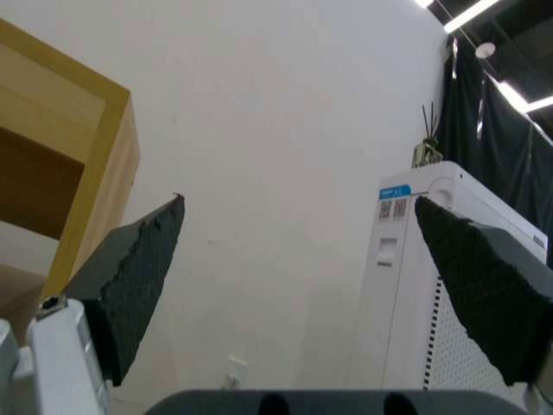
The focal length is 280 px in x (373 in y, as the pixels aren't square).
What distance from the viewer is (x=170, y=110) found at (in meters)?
1.052

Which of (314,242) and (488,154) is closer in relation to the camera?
(314,242)

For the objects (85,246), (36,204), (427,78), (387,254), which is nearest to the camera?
(85,246)

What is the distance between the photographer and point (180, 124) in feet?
3.487

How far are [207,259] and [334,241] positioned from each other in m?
0.574

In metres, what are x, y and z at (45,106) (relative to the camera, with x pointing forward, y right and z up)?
(0.377, -0.314, 0.103)

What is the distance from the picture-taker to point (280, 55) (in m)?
1.218

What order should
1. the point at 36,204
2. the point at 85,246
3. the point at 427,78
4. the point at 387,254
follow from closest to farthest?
the point at 85,246 → the point at 36,204 → the point at 387,254 → the point at 427,78

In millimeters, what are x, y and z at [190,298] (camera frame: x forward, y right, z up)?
(1057, -326, -258)

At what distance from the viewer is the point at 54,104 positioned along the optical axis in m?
0.381

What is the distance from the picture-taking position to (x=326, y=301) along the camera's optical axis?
1259mm

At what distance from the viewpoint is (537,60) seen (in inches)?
111.73

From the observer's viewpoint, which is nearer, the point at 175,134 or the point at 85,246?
the point at 85,246

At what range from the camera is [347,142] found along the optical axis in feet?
4.350

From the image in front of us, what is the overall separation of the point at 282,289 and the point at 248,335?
0.198 m

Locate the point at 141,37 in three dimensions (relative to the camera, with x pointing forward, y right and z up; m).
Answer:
(1.023, -0.498, 0.471)

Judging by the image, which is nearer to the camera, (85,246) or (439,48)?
(85,246)

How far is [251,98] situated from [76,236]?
90.5cm

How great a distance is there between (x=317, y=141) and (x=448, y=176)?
2.020ft

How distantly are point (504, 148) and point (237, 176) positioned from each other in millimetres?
1651

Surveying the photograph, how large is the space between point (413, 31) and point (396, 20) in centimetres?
12.2

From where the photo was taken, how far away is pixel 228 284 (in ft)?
3.632

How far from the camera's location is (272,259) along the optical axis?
1.173 metres
